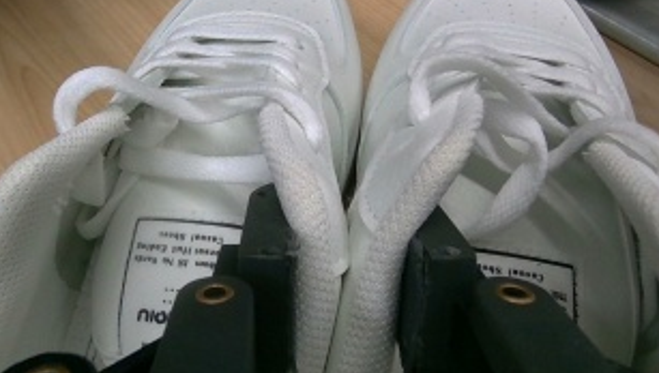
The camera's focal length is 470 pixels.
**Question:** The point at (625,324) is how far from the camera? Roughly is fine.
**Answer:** Approximately 11cm.

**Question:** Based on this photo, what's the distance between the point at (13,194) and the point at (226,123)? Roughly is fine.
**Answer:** Approximately 6cm.

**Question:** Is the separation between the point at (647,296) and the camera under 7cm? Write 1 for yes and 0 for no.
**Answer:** 0

